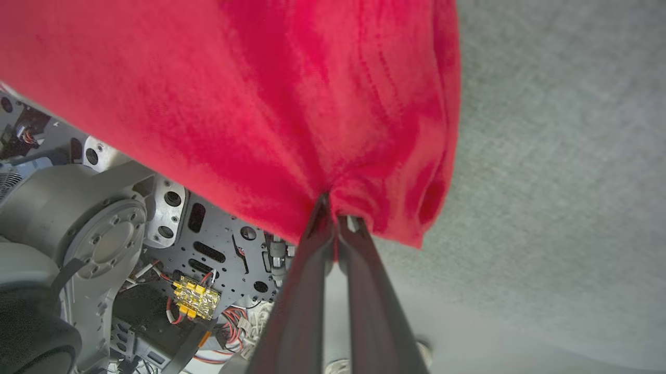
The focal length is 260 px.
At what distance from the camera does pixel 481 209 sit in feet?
0.335

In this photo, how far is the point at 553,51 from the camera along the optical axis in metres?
0.075

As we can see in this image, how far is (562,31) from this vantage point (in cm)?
7.2

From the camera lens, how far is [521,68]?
79mm

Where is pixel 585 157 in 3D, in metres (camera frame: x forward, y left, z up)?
(0.085, -0.088, 0.010)

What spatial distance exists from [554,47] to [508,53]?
0.042 ft

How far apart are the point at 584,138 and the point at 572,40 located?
0.033 meters

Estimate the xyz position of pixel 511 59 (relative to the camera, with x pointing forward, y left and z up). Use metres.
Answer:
(0.078, -0.057, 0.039)

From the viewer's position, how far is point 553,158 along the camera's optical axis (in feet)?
0.283

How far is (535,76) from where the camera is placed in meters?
0.078

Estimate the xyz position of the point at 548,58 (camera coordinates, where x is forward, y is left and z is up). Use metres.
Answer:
(0.076, -0.067, 0.039)

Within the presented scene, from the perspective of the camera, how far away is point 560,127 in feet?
0.268

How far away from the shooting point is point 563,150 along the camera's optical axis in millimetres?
85

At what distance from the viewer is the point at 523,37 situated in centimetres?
7.4
